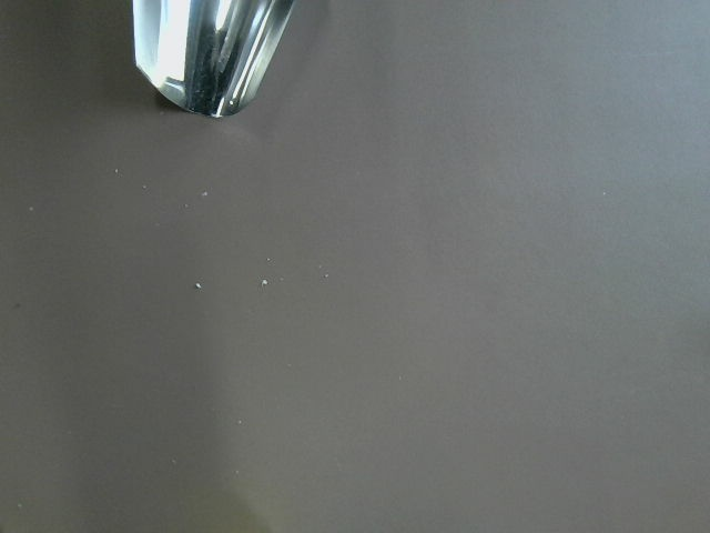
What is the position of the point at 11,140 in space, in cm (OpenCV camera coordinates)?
(-20.2, -7.3, 30.0)

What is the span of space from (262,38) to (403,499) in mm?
288

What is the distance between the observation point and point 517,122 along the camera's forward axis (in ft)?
1.05

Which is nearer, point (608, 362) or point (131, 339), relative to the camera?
point (131, 339)

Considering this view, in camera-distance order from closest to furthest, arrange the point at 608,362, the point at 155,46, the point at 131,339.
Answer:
the point at 155,46, the point at 131,339, the point at 608,362

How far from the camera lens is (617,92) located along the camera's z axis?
1.066 ft

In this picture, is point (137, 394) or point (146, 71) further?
point (137, 394)

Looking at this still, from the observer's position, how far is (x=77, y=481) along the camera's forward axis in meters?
0.31

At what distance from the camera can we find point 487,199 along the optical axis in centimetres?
32.1

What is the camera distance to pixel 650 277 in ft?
1.09

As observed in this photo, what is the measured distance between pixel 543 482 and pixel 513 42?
0.28 metres

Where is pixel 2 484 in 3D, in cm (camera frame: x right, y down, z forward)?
(-21.3, 13.2, 30.7)

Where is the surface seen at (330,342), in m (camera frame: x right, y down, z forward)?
(-0.016, 0.048, 0.318)

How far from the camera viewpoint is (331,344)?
0.32 meters

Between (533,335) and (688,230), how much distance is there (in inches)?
4.84

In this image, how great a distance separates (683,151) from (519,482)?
23.8 centimetres

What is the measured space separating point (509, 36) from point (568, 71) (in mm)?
43

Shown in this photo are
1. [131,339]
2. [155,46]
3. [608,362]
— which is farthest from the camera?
[608,362]

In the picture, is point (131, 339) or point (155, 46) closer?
point (155, 46)

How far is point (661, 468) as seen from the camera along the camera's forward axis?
336 millimetres

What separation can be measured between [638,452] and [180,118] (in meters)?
0.36

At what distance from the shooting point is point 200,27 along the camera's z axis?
284 millimetres

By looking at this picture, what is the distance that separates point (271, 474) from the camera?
318mm
